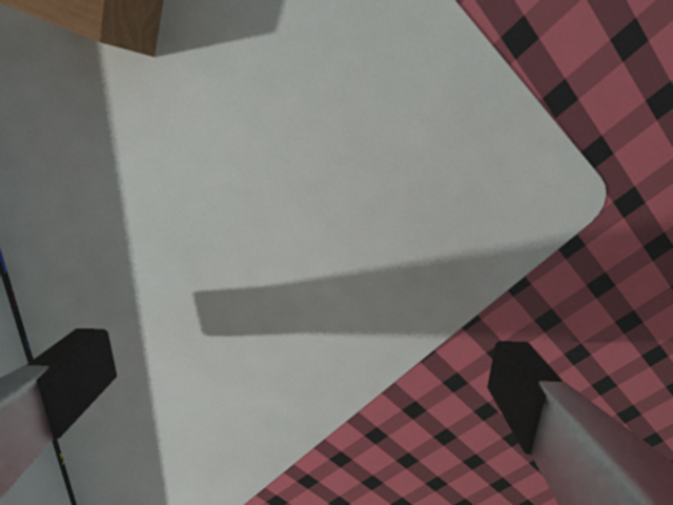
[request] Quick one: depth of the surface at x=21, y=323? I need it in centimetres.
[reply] 12.1
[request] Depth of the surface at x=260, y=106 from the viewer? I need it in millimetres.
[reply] 95
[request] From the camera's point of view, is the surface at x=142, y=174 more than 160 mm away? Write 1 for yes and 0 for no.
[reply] 0
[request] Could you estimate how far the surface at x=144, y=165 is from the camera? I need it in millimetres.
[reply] 101
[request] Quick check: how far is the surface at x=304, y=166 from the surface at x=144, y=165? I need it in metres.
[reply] 0.046
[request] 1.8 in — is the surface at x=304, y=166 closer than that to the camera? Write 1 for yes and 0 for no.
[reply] 0
